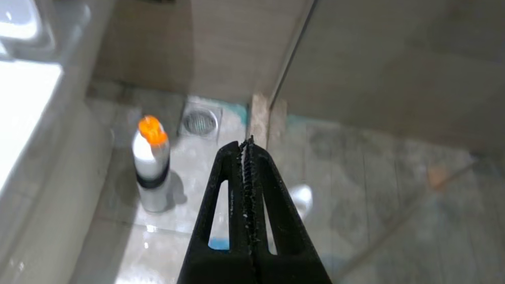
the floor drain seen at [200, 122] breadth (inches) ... 3.3
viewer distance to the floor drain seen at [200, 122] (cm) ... 82.5
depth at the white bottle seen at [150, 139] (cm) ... 48.6
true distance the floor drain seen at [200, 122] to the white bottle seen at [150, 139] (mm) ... 353
